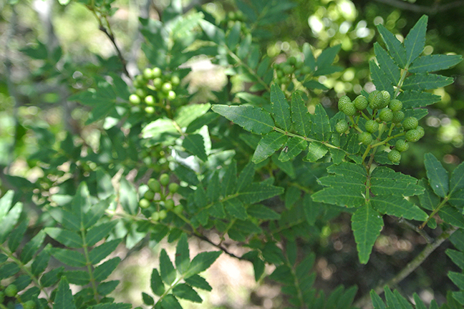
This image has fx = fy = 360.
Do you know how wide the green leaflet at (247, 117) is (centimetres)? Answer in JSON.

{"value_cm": 0.7}

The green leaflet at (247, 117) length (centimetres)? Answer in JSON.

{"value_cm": 2.0}

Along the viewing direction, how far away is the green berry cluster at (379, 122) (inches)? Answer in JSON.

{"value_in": 4.7}

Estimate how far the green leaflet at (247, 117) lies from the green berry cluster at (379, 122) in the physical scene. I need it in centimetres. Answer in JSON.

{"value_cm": 4.4}

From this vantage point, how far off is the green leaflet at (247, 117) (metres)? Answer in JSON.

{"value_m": 0.113}

